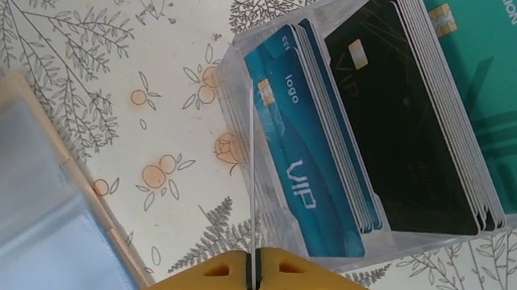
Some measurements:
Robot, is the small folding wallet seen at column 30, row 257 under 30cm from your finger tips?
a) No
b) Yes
b) Yes
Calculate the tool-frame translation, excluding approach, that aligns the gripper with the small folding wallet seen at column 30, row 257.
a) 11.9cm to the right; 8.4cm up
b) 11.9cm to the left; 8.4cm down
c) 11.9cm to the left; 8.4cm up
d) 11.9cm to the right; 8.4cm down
b) 11.9cm to the left; 8.4cm down
